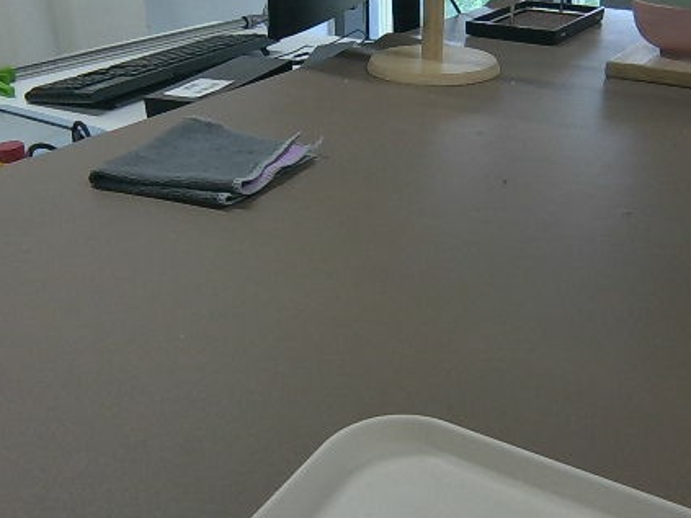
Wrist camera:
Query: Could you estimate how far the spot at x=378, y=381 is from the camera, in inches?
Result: 13.4 inches.
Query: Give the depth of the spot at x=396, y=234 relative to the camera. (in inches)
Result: 18.7 inches.
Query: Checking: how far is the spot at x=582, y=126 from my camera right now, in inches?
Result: 25.7 inches.
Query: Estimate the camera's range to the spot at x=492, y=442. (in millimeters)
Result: 284 millimeters.
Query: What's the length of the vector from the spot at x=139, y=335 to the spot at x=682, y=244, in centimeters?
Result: 31.5 centimeters.
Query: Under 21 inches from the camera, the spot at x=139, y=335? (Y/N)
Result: Y.
